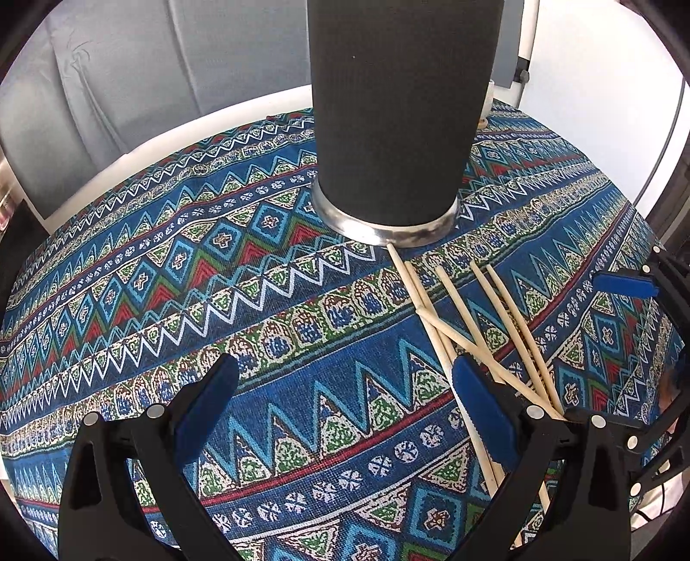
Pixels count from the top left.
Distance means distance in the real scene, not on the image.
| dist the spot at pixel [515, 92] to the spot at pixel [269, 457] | 93.8 cm. |
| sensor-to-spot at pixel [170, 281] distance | 15.5 cm. |
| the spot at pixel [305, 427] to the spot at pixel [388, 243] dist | 11.7 cm. |
